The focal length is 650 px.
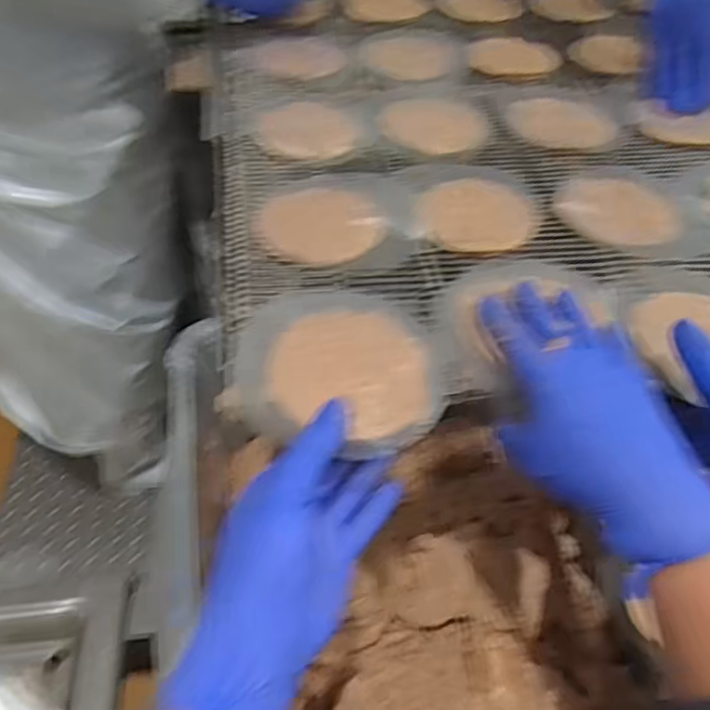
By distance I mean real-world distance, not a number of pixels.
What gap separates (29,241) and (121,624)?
471 mm

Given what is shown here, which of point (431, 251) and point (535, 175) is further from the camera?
point (535, 175)

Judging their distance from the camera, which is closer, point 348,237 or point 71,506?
point 348,237

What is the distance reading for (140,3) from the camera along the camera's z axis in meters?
0.596

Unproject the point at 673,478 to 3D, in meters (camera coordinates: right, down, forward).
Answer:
(0.149, 0.058, 0.304)

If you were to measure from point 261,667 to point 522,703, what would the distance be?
294mm

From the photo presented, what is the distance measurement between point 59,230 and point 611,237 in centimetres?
58.8

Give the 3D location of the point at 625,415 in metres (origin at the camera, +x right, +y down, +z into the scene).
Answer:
(0.138, 0.031, 0.328)

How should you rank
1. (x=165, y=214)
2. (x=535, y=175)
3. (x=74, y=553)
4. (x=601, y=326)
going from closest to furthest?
(x=601, y=326)
(x=535, y=175)
(x=165, y=214)
(x=74, y=553)

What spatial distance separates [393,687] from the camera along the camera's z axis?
1.619 ft

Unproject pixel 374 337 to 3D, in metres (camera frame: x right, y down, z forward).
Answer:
(0.012, -0.010, 0.393)

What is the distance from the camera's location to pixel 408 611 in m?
0.531

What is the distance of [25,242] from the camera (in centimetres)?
73.8

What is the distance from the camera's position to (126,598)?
18.77 inches

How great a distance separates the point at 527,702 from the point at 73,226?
658mm

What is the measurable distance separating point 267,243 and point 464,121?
0.238 m

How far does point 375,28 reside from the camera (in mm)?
709

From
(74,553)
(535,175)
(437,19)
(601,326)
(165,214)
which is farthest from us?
(74,553)

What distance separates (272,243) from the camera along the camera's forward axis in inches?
17.88

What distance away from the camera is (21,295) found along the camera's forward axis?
31.60 inches

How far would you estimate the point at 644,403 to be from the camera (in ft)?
1.104

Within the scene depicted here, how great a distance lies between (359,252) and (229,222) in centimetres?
10.1

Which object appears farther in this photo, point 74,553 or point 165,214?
point 74,553
